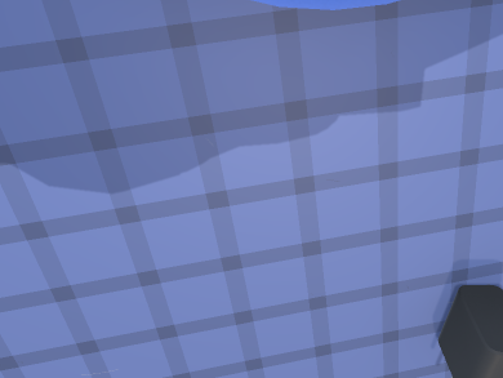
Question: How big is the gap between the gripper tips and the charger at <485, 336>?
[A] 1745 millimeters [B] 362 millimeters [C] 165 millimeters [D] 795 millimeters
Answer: C

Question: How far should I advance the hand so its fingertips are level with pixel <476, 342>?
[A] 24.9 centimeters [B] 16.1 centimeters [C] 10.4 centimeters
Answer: C

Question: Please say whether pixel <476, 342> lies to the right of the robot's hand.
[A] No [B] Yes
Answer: B

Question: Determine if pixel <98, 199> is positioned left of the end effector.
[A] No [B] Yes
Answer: B

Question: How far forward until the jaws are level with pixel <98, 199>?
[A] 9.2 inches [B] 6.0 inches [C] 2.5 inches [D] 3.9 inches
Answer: D

